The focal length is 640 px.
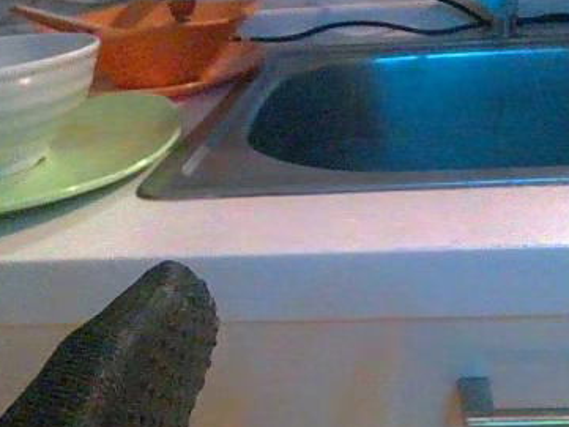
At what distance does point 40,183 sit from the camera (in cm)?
35.7

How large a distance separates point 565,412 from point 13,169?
31.5cm

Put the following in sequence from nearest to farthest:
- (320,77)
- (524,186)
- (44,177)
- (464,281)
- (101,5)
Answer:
(464,281) → (524,186) → (44,177) → (320,77) → (101,5)

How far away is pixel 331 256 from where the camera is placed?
0.881 ft

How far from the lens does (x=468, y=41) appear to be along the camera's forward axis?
639 mm

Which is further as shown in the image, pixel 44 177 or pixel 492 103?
pixel 492 103

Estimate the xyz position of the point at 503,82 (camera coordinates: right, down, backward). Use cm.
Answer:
(21.7, -13.0, -61.6)

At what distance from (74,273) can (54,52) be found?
0.201 meters

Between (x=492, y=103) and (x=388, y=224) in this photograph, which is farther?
(x=492, y=103)

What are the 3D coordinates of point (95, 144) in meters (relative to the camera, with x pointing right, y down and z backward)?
(-0.114, -0.042, -0.405)

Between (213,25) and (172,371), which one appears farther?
(213,25)

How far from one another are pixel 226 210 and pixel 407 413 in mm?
134

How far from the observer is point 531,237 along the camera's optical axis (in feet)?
0.854

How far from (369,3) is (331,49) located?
0.254 feet

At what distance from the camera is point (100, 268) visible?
0.945 feet

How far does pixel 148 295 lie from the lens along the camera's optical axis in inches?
3.51

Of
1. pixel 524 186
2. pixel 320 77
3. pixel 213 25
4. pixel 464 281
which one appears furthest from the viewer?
pixel 320 77

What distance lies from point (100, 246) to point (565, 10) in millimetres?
585

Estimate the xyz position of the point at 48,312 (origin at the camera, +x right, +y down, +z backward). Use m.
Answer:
(-0.106, 0.045, -0.299)

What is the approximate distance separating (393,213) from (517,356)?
0.285 ft

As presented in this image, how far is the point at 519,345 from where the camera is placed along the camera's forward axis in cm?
27.4

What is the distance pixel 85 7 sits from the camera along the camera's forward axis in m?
0.741

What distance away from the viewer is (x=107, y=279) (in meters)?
0.289
